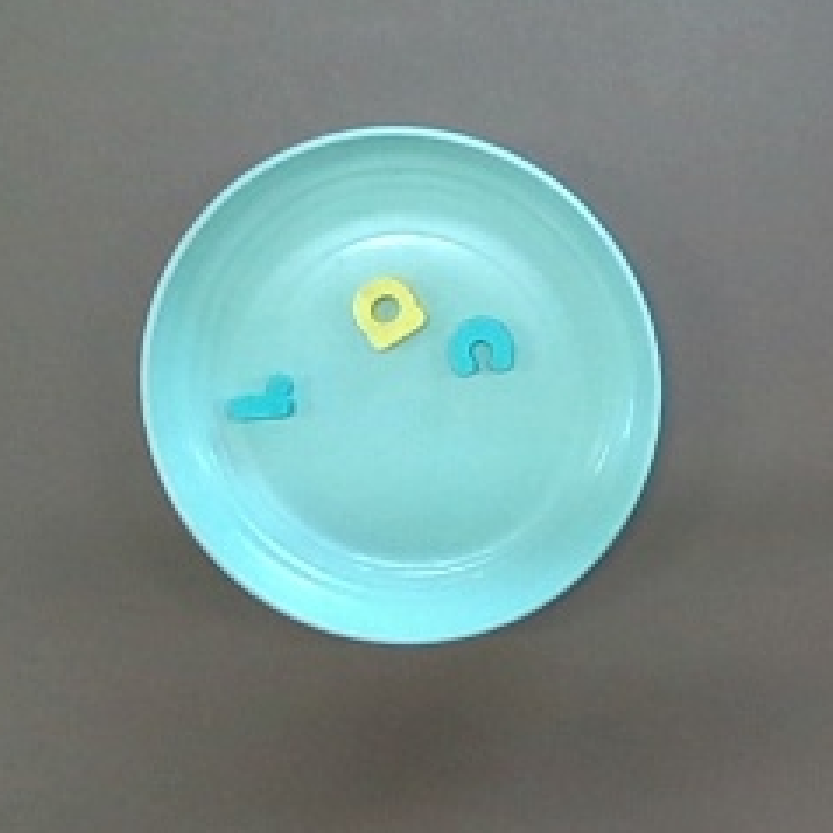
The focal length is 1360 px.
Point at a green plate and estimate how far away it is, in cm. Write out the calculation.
Pixel: (397, 530)
Opposite edges: (141, 386), (663, 386)
Apparent span = 663 - 141 = 522 px
True span ≈ 19.9 cm
Distance = focal length · true span / apparent span = 1360 · 19.9 / 522 = 51.8 cm
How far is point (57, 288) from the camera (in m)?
0.53
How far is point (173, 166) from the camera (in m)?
0.52
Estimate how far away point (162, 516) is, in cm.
55.2
